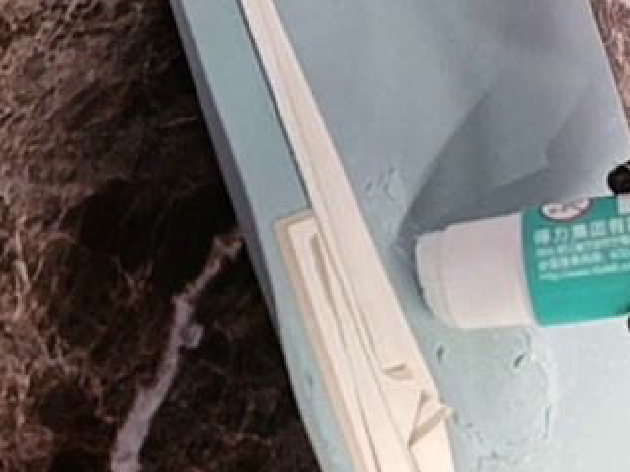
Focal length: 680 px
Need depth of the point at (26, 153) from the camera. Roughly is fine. 11 centimetres
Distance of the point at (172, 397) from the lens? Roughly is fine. 12 centimetres
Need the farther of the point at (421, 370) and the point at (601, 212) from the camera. the point at (421, 370)
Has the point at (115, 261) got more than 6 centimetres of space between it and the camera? yes
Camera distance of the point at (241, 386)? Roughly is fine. 12 centimetres
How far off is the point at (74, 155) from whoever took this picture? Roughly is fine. 11 centimetres
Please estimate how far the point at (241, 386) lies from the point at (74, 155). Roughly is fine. 5 centimetres
